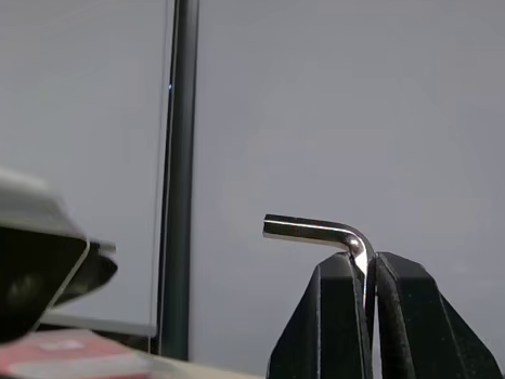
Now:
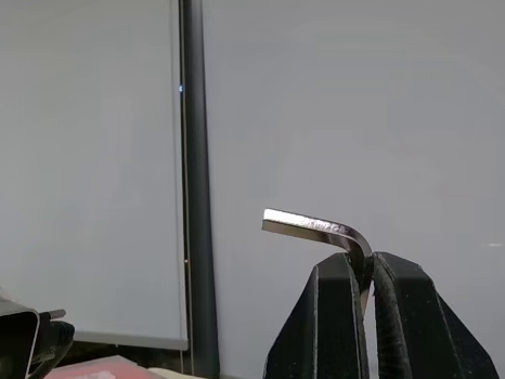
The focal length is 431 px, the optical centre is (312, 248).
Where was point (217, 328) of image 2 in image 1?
[189, 317]
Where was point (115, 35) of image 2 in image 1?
[106, 9]
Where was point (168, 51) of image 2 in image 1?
[160, 30]
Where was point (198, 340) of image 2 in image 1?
[168, 328]
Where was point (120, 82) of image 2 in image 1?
[108, 58]
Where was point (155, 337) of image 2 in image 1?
[123, 323]
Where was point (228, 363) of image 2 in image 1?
[197, 351]
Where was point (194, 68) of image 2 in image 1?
[185, 50]
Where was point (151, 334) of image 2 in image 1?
[118, 319]
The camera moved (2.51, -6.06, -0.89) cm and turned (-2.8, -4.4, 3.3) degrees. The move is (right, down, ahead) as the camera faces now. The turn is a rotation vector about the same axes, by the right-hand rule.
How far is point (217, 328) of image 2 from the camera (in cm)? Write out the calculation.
In image 1: (189, 317)
Lens distortion: small
Corrected for the turn = (189, 317) rotated by (2.8, 4.4, -3.3) degrees = (228, 300)
Shift in y = 300 − 328 = -28 px
Pixels from centre = 300 − 248 = 52 px
Depth = (focal length × move down − pixels from centre × move ahead) / shift = (431 × (-6.06) − 52 × (-0.89)) / (-28) = (-2611.86 − (-46.28)) / (-28) = -2565.58 / (-28) = 91.6 cm
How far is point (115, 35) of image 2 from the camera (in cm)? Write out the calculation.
In image 1: (106, 9)
Lens distortion: small
Corrected for the turn = (106, 9) rotated by (2.8, 4.4, -3.3) degrees = (127, 1)
Shift in y = 1 − 35 = -34 px
Pixels from centre = 1 − 248 = -247 px
Depth = (focal length × move down − pixels from centre × move ahead) / shift = (431 × (-6.06) − (-247) × (-0.89)) / (-34) = (-2611.86 − 219.83) / (-34) = -2831.69 / (-34) = 83.3 cm
